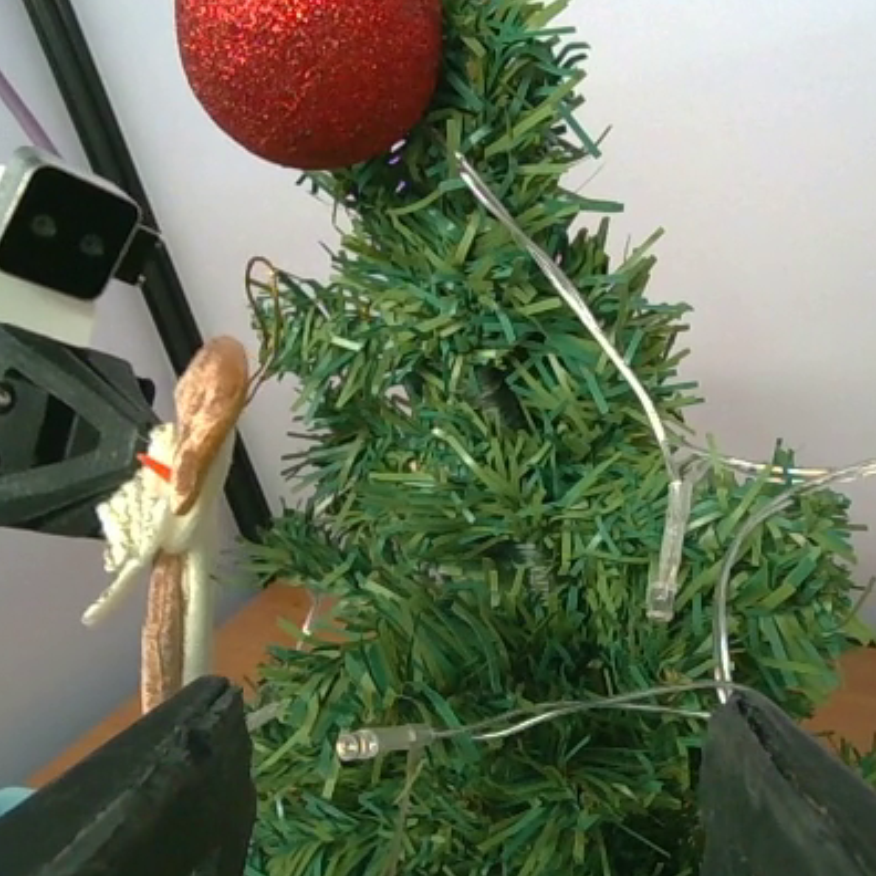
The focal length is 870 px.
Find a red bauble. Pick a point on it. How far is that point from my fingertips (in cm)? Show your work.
Where the fingertips would meet: pixel (485, 719), depth ≈ 9.6 cm
Red bauble: pixel (308, 3), depth ≈ 14.1 cm
Forward = object depth - fingertip depth = 14.1 - 9.6 = 4.5 cm
Right of the fingertips ≈ -2.8 cm
Down from the fingertips ≈ -10.2 cm
Distance = √(forward² + right² + down²) = √(4.5² + (-2.8)² + (-10.2)²) = 11.5 cm
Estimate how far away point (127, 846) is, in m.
0.065
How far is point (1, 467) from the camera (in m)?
0.282
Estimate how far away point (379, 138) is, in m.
0.160
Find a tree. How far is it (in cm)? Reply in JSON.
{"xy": [481, 518], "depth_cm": 21.8}
